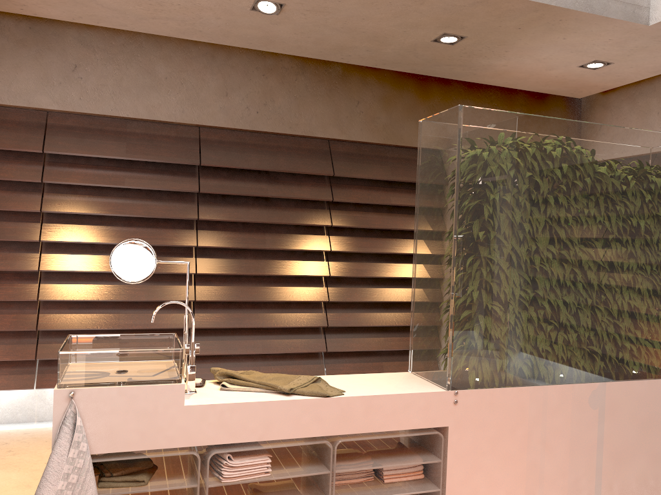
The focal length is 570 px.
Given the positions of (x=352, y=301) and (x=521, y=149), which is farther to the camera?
(x=352, y=301)

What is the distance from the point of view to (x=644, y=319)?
9.02ft

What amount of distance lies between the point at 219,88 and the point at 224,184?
0.68 metres

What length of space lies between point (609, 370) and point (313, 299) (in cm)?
214

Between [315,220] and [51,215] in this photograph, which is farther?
[315,220]

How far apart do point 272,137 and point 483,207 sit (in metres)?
2.23

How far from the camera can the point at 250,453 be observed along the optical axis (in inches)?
86.9

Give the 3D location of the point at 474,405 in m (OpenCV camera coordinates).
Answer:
(0.62, 0.68, 2.45)

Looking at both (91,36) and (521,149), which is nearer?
(521,149)

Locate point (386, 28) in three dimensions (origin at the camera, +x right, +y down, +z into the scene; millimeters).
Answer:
(332, -1308, 3406)

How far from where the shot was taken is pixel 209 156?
13.1 feet

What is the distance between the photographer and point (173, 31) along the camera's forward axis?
3.61 metres

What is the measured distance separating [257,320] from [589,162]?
2465mm

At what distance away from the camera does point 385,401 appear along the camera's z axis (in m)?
2.31

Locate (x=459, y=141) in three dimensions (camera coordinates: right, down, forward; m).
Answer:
(0.54, -0.44, 2.39)

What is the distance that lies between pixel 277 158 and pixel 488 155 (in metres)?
2.06

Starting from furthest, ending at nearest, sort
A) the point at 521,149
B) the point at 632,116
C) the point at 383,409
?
the point at 632,116 → the point at 521,149 → the point at 383,409

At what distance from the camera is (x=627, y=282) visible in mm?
2707

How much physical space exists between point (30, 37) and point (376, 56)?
7.38 ft

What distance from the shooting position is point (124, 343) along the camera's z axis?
2295 mm

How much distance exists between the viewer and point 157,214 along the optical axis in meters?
3.88

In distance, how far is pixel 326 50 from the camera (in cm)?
386

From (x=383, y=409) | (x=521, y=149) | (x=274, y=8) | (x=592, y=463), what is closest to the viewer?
(x=383, y=409)
